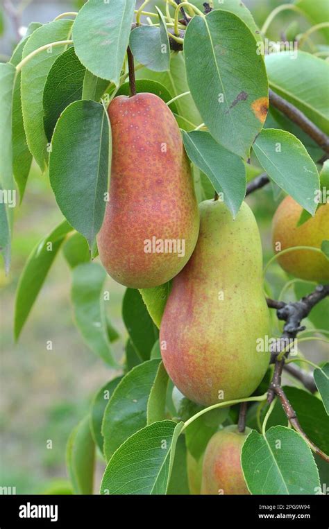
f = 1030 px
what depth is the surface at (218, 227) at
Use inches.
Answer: 23.6 inches
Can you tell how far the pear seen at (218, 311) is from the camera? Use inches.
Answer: 23.0 inches
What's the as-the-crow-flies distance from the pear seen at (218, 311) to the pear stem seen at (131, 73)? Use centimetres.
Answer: 14.2 centimetres
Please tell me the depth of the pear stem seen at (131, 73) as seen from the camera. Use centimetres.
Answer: 55.8 centimetres
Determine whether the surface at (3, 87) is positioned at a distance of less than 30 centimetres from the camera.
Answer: Nope
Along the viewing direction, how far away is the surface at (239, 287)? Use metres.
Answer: 0.597 metres
